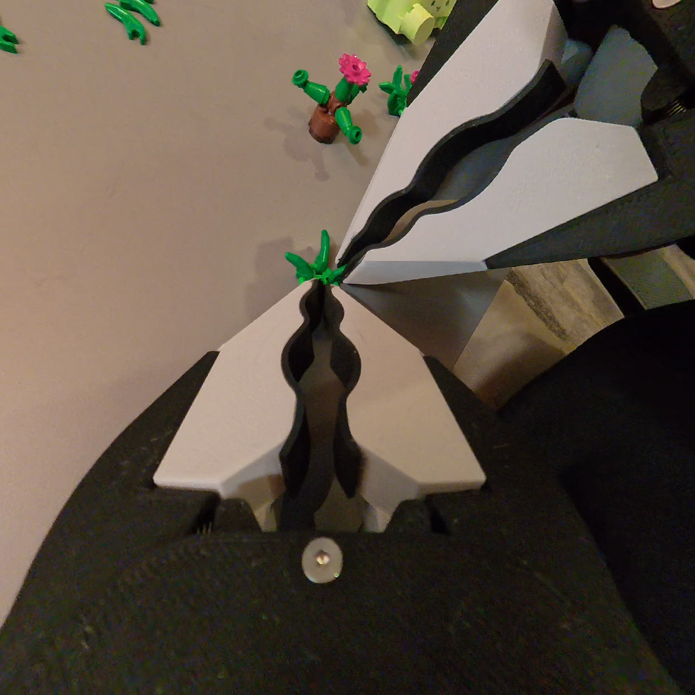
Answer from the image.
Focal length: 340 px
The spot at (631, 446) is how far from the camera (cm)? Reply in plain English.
The camera sees the spot at (631, 446) at a depth of 16.7 cm.
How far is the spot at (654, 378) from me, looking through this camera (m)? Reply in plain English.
The spot at (654, 378) lies at roughly 0.180 m from the camera.
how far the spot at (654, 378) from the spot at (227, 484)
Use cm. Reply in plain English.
A string stretched from the spot at (654, 378) to the spot at (227, 484) would measure 20.8 cm.
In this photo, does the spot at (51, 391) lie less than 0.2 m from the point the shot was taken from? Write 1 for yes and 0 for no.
1
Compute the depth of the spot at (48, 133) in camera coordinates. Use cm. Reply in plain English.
The distance from the camera to the spot at (48, 133) is 11.5 cm.
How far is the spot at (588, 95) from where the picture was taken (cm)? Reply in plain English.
The camera sees the spot at (588, 95) at a depth of 9.7 cm.
